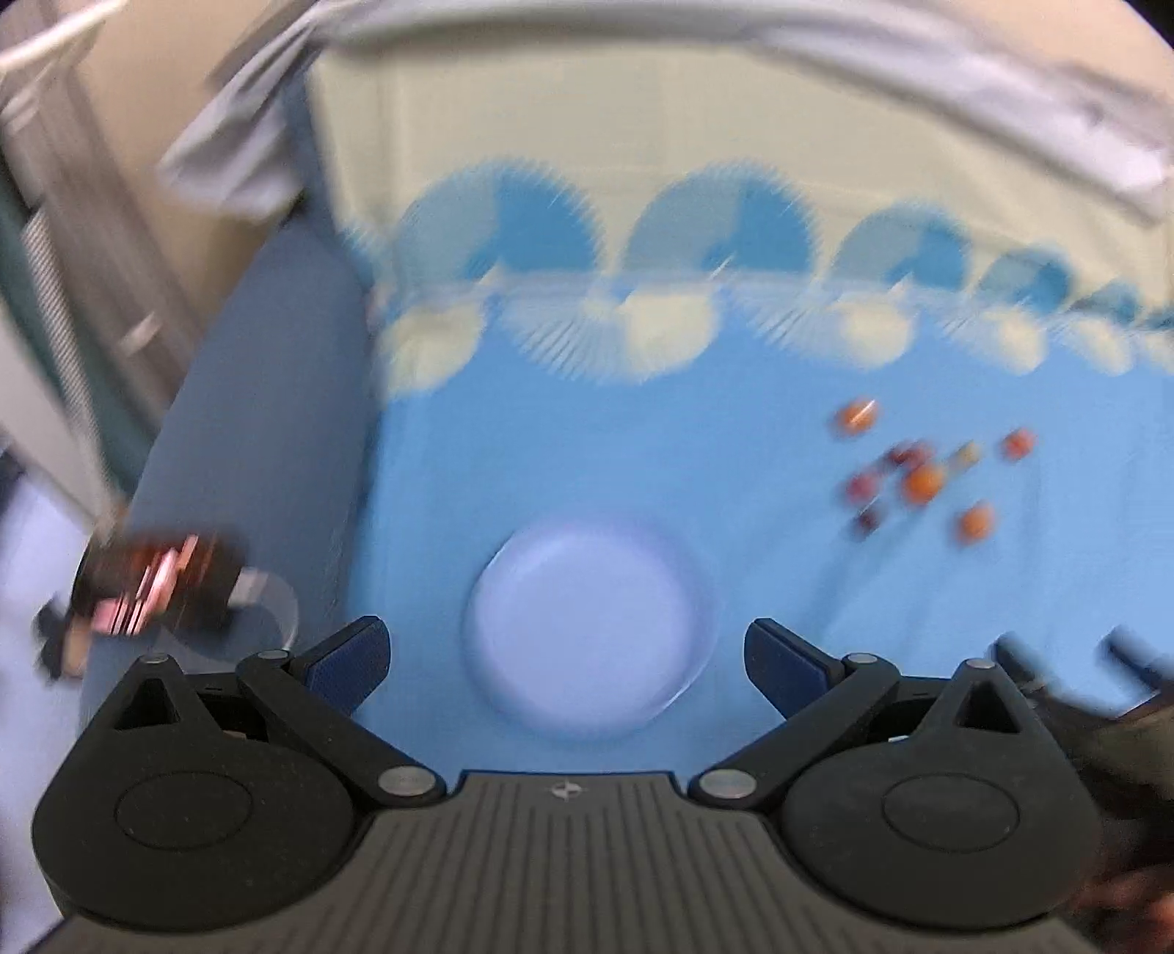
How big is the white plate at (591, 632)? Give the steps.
Real size ≈ 20.0 cm
Edges: (488, 563), (682, 692)
Apparent size = √((682 − 488)² + (692 − 563)²) = 233 px
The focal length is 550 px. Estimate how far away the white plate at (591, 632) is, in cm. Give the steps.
Distance = focal length × real size / apparent size = 550 × 20.0 / 233 = 47.2 cm
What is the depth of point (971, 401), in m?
0.579
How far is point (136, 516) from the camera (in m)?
0.348
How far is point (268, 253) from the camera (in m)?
0.567
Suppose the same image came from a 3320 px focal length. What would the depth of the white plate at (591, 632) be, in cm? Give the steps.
Distance = focal length × real size / apparent size = 3320 × 20.0 / 233 = 285.0 cm
